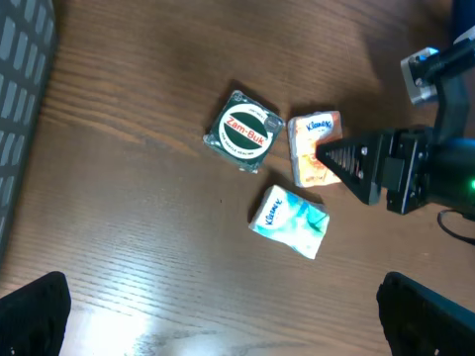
What's the grasp width for the small teal Kleenex pack in mm? Tell me briefly.
48 mm wide.
The small teal Kleenex pack: how long in mm? Tell me briefly.
Roughly 72 mm.
What's the z-distance of the small teal Kleenex pack from the camera in mm? Tell me briefly.
Depth: 322 mm.
